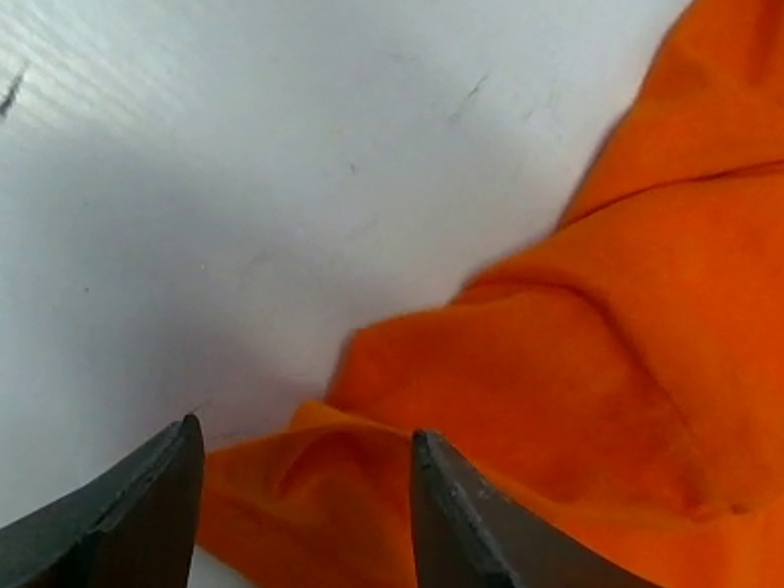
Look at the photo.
Q1. How far laterally do the gripper fingers have to travel to be aligned with the fabric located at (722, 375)?
A1. Right 10.1cm.

Q2. Looking down the gripper's axis, how far ahead of the tips is the fabric?
A2. 3.9cm.

